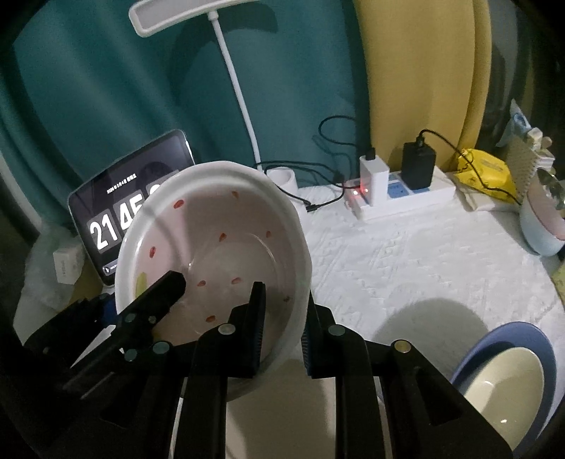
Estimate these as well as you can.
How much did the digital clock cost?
I can't tell the clock's price from the photo.
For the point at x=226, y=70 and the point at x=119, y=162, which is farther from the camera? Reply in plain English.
For the point at x=226, y=70 versus the point at x=119, y=162, the deeper object is the point at x=119, y=162.
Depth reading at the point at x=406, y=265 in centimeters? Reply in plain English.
In this image, the depth of the point at x=406, y=265 is roughly 23 cm.
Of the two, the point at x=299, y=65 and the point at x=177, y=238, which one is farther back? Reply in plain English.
When the point at x=299, y=65 and the point at x=177, y=238 are compared by camera distance, the farther is the point at x=299, y=65.
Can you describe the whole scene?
A black gripper holds a white bowl with small red marks over a light-coloured tabletop. Behind it are a digital clock, a white lamp, some plugs and cables on a power strip, and a yellow packet. Teal and yellow curtains hang at the back, and more bowls or cups sit at the right side of the table.
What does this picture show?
It shows a black robotic gripper holding a white bowl with red marks above a cluttered table in front of teal and yellow curtains.
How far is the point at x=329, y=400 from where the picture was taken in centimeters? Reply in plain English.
The z-distance from the camera to the point at x=329, y=400 is 15 cm.
